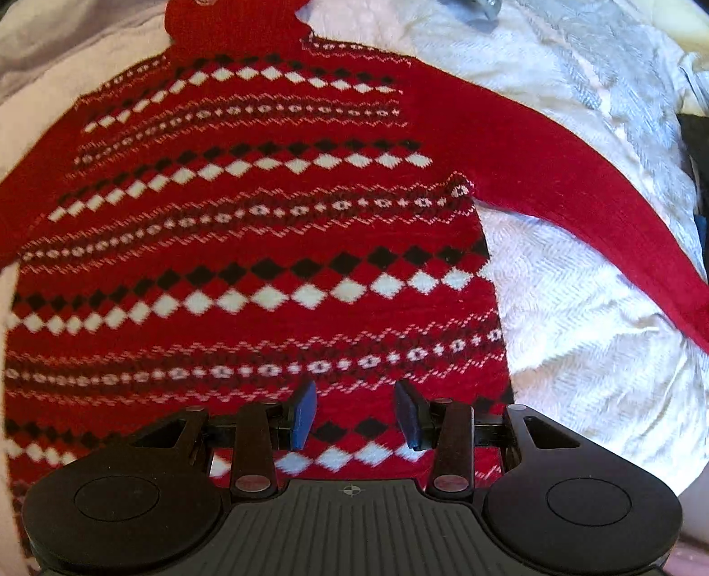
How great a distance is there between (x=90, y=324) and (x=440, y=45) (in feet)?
1.384

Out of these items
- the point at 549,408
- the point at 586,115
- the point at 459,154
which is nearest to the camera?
the point at 549,408

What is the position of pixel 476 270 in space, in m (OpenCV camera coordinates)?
(0.078, -0.012, 0.207)

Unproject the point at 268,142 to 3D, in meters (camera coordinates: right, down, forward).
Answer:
(-0.063, -0.108, 0.228)

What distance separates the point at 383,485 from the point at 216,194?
0.684 ft

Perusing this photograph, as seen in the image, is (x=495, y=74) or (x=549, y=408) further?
(x=495, y=74)

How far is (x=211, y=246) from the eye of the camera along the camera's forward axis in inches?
7.72

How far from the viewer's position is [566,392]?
19.8cm

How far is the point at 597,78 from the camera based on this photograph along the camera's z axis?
318mm

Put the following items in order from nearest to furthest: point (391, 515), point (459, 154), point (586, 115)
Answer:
point (391, 515)
point (459, 154)
point (586, 115)

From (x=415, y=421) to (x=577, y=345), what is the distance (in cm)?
18.9

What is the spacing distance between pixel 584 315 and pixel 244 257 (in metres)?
0.246

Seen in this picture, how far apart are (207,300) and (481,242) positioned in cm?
17.6

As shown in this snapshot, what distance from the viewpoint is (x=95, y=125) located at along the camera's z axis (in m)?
0.225

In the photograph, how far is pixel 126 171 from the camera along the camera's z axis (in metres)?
0.213

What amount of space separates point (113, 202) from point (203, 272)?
4.37 inches

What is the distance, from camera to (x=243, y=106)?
236 millimetres

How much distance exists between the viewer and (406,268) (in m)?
0.202

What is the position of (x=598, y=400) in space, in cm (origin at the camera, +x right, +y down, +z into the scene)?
(18.5, 8.2, 19.7)

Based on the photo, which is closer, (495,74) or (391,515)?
(391,515)

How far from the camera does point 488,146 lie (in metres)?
0.247

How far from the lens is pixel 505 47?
0.309 meters
